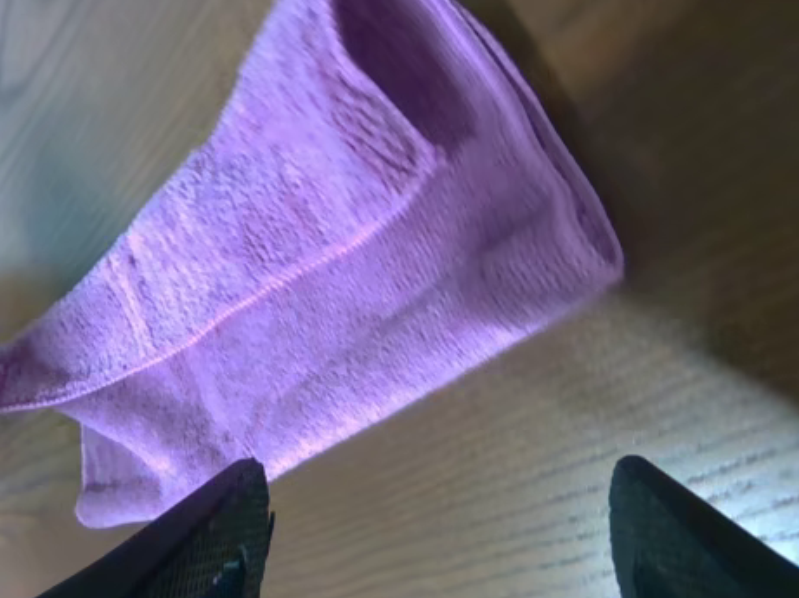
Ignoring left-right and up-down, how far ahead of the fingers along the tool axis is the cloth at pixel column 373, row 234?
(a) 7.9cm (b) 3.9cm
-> (a) 7.9cm
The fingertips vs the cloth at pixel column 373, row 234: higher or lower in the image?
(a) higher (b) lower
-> (b) lower
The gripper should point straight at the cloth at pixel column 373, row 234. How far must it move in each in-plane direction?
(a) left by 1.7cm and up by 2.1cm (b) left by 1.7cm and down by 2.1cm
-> (a) left by 1.7cm and up by 2.1cm
